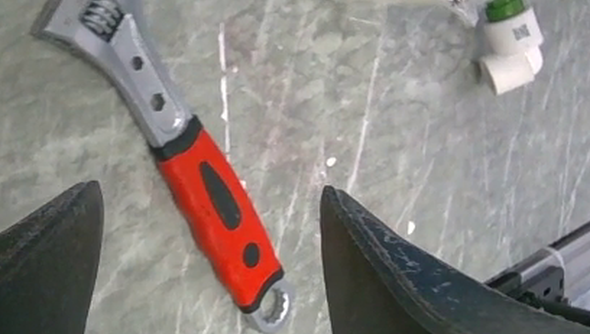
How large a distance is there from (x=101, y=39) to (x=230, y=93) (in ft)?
0.287

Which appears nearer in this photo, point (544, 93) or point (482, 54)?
point (482, 54)

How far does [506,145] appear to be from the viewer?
1.886ft

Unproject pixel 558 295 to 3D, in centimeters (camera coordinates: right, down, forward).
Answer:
(26.5, 12.9, 66.8)

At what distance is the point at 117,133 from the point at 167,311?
9.4cm

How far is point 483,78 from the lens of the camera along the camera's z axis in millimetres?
523

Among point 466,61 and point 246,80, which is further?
point 466,61

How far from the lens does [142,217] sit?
294 mm

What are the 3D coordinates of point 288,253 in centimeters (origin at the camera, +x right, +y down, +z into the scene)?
(-0.5, 5.0, 37.2)

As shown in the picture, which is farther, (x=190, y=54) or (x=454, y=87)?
(x=454, y=87)

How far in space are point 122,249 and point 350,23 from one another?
205mm

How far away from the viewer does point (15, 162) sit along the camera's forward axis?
24.5cm

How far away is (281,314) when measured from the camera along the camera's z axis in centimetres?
36.0

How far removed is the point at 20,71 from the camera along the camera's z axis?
0.796 feet

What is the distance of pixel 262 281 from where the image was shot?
33.9 cm

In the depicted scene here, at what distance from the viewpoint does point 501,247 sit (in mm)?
584

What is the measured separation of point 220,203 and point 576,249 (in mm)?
536

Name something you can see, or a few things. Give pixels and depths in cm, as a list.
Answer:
- adjustable wrench (130, 78): 27.0 cm
- small white fitting (506, 44): 49.0 cm
